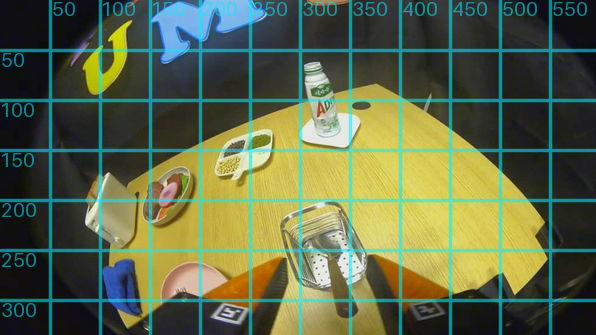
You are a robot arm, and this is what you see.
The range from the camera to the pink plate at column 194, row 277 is 268 millimetres.
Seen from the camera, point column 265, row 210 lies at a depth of 359 millimetres.
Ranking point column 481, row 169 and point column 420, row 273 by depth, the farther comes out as point column 481, row 169.
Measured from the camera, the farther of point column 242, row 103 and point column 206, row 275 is point column 242, row 103.
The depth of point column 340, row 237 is 266 millimetres.
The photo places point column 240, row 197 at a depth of 403 millimetres.
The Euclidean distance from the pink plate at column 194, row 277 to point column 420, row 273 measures 360 millimetres.
